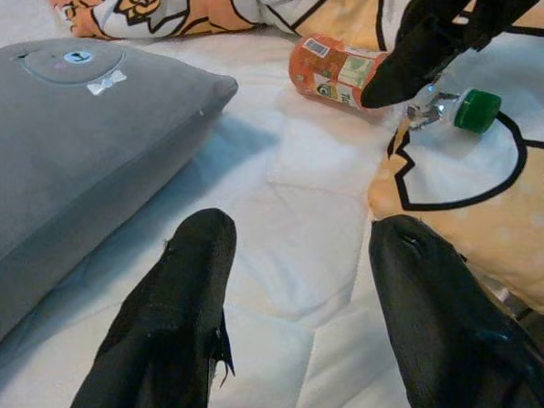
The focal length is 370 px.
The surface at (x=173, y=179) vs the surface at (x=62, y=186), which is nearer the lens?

The surface at (x=62, y=186)

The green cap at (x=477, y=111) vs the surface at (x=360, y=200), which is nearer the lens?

The green cap at (x=477, y=111)

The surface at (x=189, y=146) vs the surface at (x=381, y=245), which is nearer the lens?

The surface at (x=381, y=245)

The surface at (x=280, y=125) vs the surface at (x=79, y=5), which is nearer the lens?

The surface at (x=280, y=125)

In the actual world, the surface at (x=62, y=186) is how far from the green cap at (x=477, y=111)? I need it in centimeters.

30.1 cm

